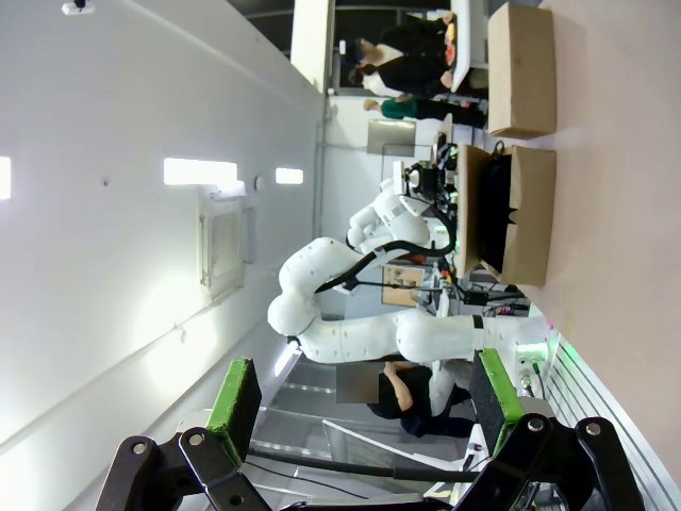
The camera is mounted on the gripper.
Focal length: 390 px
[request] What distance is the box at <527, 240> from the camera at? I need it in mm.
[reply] Close to 621 mm.
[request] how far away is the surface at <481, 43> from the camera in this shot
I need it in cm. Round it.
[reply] 146 cm.
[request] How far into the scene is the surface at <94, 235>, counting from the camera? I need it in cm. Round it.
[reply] That's 175 cm.
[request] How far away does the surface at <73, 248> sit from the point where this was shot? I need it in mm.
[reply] The surface at <73, 248> sits about 1621 mm away.
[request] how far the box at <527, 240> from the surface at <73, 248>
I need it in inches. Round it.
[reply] ~76 in
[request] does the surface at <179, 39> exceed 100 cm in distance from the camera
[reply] Yes
